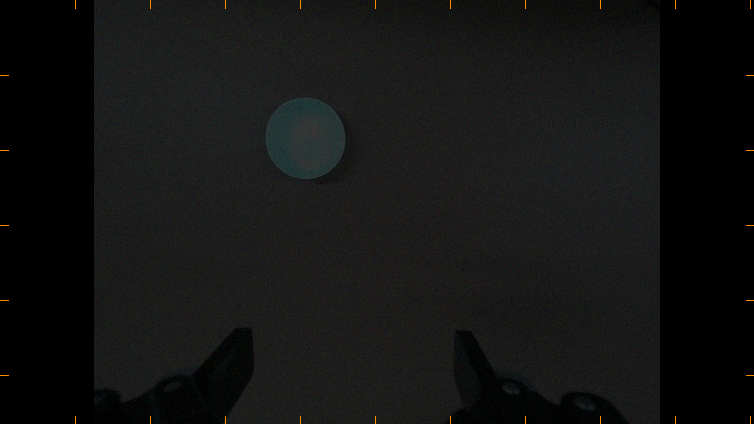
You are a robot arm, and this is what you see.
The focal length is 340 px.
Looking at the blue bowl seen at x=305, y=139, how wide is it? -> 119 millimeters
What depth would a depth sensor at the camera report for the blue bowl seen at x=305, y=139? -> 546 millimeters
